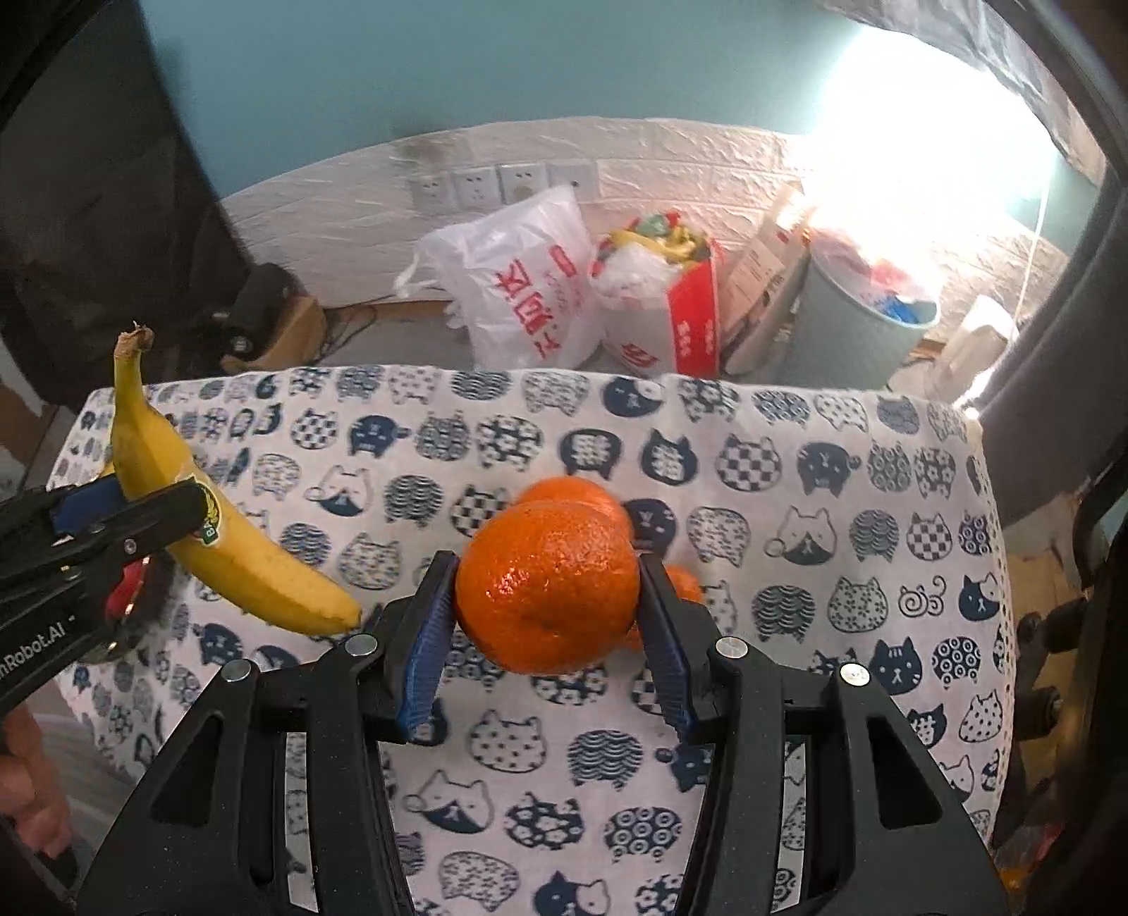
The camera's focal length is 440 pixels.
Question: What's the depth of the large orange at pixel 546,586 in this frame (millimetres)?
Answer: roughly 89 mm

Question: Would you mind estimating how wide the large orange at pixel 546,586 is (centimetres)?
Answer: roughly 4.3 cm

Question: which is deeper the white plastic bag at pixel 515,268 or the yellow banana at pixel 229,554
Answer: the white plastic bag

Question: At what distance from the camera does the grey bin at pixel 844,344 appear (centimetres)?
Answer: roughly 52.9 cm

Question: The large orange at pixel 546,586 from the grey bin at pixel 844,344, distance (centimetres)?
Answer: roughly 66.1 cm

